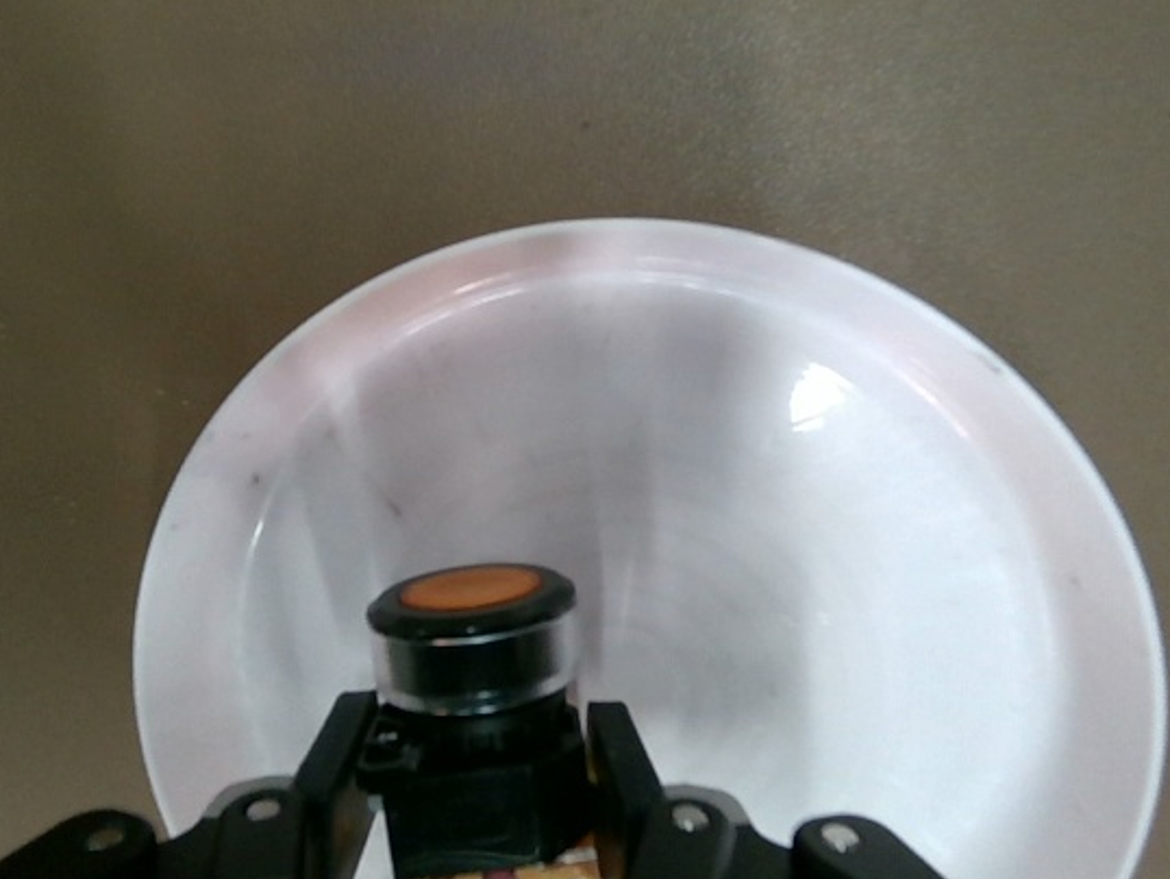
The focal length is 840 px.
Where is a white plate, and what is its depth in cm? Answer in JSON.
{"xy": [853, 566], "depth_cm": 15.5}
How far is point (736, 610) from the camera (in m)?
0.161
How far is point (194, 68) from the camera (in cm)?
15.4
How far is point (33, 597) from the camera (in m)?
0.184
